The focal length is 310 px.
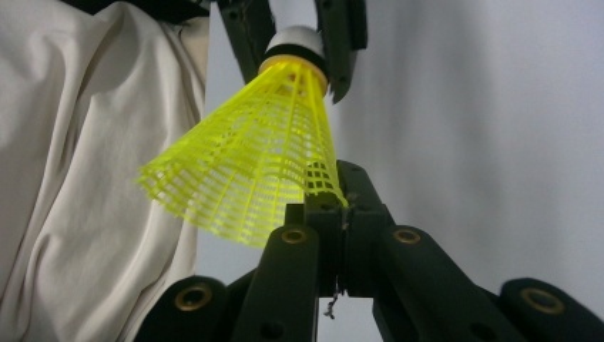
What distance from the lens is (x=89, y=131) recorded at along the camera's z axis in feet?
0.775

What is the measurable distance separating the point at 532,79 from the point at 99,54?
1.092 feet

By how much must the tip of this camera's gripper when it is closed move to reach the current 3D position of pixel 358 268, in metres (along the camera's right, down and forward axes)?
(0.006, 0.018, -0.034)

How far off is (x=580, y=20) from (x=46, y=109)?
374 mm

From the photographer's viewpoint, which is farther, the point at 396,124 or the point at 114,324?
the point at 114,324

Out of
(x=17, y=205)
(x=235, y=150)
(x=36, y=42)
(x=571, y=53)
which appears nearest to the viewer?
(x=235, y=150)

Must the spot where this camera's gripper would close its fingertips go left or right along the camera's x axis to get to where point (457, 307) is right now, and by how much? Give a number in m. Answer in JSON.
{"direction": "right", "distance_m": 0.017}

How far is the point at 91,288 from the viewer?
0.245 meters

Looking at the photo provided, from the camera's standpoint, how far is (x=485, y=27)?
0.205m

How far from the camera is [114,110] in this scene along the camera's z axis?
25.0cm

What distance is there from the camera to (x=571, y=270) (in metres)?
0.173

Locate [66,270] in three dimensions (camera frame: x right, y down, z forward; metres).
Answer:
(-0.178, 0.075, 0.233)

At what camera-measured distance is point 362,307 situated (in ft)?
0.635

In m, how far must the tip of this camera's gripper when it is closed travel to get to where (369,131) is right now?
0.110

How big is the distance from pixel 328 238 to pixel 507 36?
0.206 m

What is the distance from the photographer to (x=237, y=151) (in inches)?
3.29

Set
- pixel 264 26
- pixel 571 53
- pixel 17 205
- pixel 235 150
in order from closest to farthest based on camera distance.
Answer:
pixel 235 150, pixel 264 26, pixel 571 53, pixel 17 205

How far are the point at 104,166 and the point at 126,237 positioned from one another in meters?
0.060

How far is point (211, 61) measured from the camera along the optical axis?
0.811 feet

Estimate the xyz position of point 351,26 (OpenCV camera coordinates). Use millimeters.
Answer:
(18, -51, 110)

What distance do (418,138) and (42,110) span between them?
0.275m

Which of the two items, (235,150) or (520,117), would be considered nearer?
(235,150)

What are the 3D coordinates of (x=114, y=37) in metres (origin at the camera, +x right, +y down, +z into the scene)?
(-0.173, -0.123, 0.284)

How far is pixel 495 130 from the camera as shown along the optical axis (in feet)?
0.635

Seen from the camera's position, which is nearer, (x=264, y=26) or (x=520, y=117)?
(x=264, y=26)

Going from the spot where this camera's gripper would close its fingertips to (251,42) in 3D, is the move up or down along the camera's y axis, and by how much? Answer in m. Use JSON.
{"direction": "up", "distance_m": 0.054}
